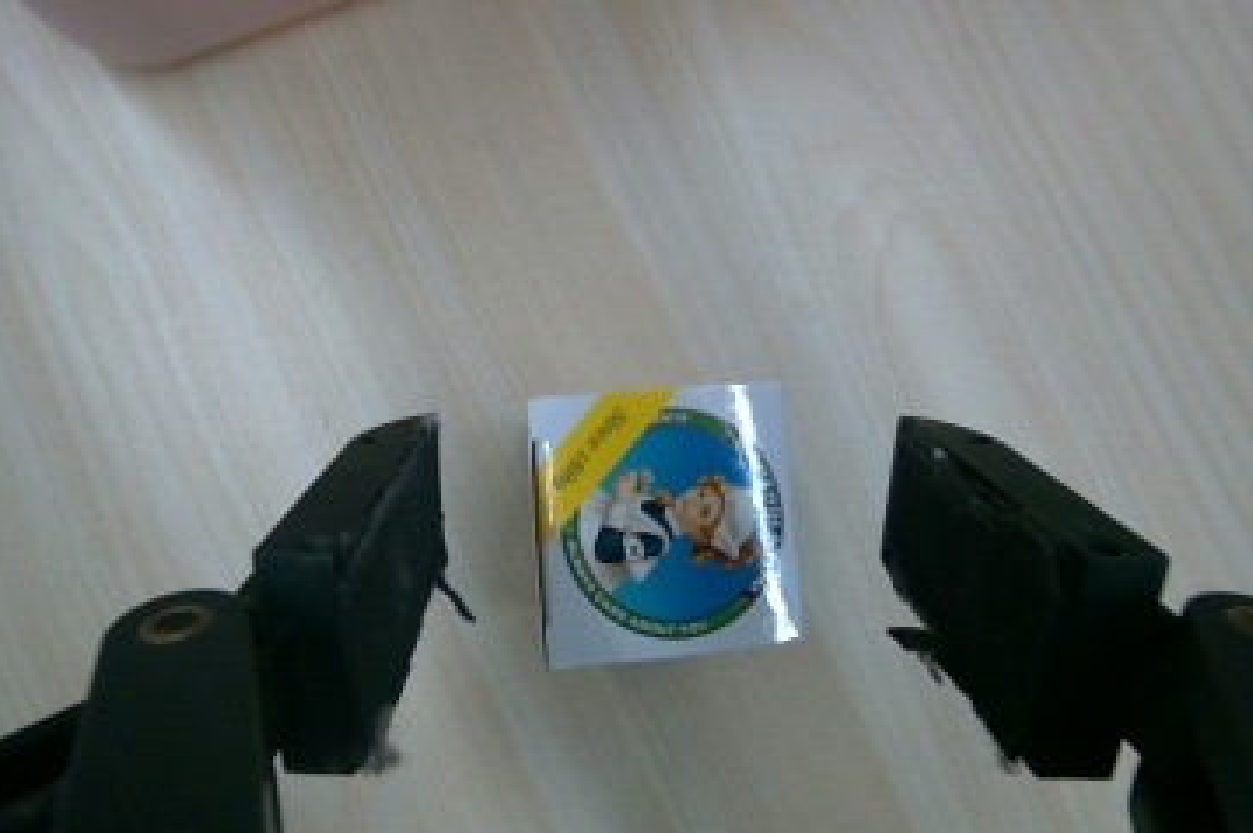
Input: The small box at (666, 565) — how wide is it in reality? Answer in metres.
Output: I'd estimate 0.042 metres.
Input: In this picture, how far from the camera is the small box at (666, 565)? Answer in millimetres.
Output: That's 125 millimetres.
